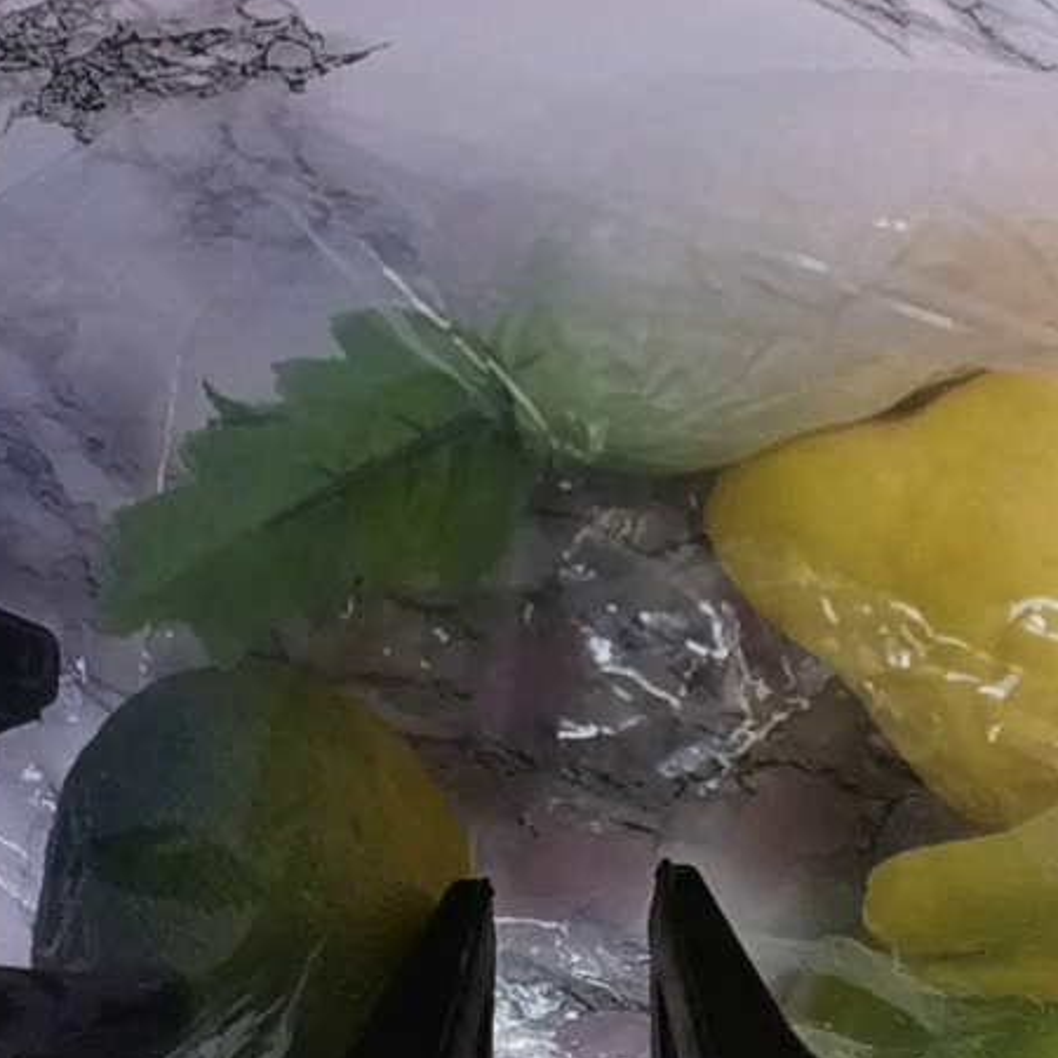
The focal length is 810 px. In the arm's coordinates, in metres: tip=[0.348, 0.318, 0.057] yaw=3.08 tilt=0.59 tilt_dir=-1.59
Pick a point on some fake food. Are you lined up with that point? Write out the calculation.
Fake food: pixel (245, 861)
Going straight down, the gripper lands at: (572, 815)
Gap right in the picture ≈ -0.034 m
Gap up in the picture ≈ 0.011 m, after correcting for the viewing angle (in raw pixels, the point is below the landing spot)
Picture right, in the arm's axes = (cos(yaw), sin(yaw)) = (cos(3.08), sin(3.08)) = (-0.998, 0.062)
Picture up, in the arm's axes = (-sin(yaw), cos(yaw)) = (-0.062, -0.998)
Move = gap right × picture right + gap up × picture up = -0.034 × (-0.998, 0.062) + 0.011 × (-0.062, -0.998) = (0.033, -0.013) m
Target = tip + move = (0.348, 0.318) + (0.033, -0.013) = (0.381, 0.305) m
Length of the move = √(0.033² + (-0.013)²) = 0.035 m
Lined up (within 0.02 m)? 0.035 ≥ 0.02, so no
